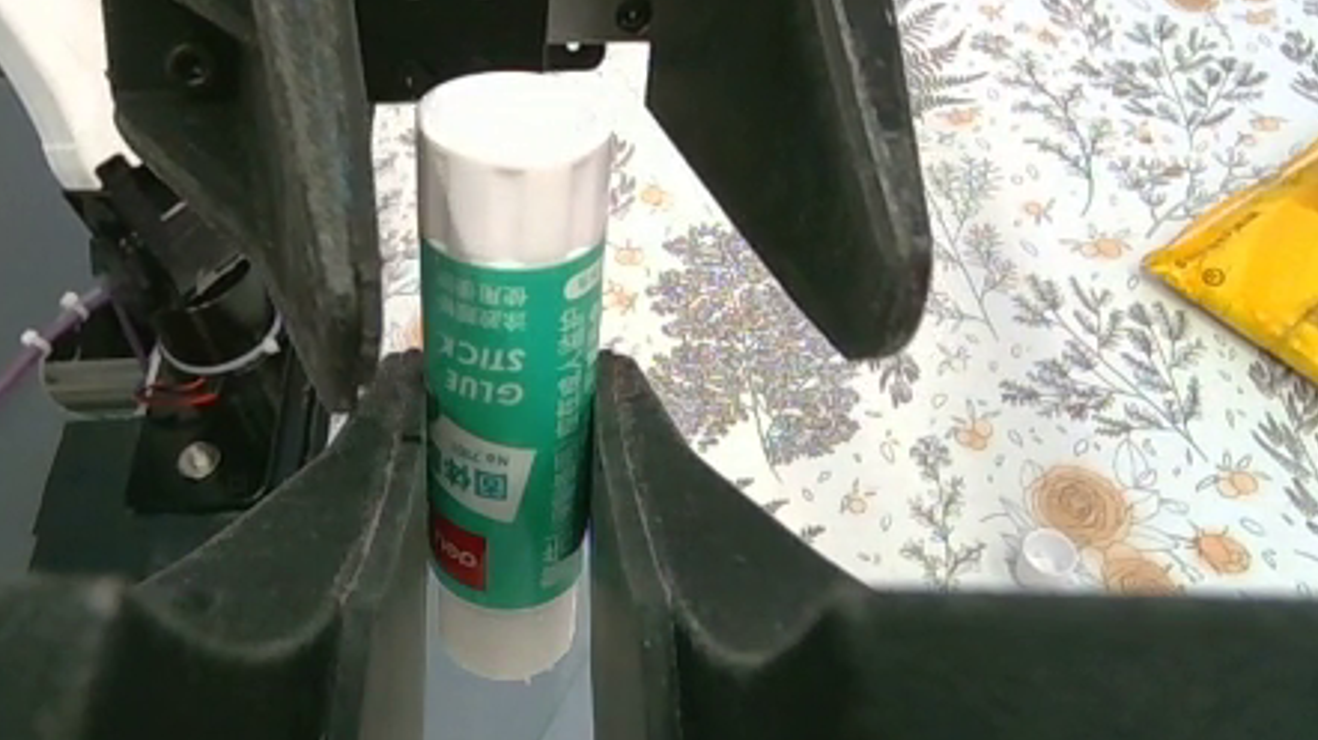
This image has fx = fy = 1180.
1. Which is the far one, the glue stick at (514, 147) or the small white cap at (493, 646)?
small white cap
